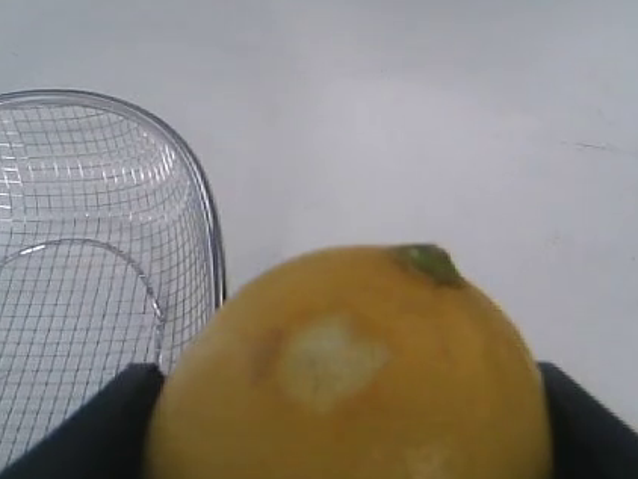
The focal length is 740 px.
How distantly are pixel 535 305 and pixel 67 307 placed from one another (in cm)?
20.7

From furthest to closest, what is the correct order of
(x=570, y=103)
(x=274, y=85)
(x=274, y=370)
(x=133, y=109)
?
(x=274, y=85) > (x=570, y=103) > (x=133, y=109) > (x=274, y=370)

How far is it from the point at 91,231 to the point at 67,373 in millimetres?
69

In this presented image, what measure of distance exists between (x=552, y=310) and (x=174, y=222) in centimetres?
16.6

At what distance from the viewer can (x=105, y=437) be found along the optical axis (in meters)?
0.09

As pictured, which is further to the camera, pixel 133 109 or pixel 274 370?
pixel 133 109

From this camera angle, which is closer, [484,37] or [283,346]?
[283,346]

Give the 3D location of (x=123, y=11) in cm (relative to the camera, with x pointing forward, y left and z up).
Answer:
(46.7, 12.3, 14.3)

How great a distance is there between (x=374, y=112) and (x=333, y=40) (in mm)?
64

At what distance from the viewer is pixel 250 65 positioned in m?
0.42

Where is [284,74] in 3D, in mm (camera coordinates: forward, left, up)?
(415, 19, 92)

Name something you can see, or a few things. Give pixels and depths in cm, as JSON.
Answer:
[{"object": "lemon", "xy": [349, 440], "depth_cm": 8.4}]

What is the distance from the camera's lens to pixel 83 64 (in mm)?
444

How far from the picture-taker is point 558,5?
40.9 cm

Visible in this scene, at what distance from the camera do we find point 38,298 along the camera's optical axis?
34.5 cm

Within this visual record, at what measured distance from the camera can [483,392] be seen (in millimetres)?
91

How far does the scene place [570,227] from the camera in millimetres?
329

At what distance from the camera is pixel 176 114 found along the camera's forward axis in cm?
41.0
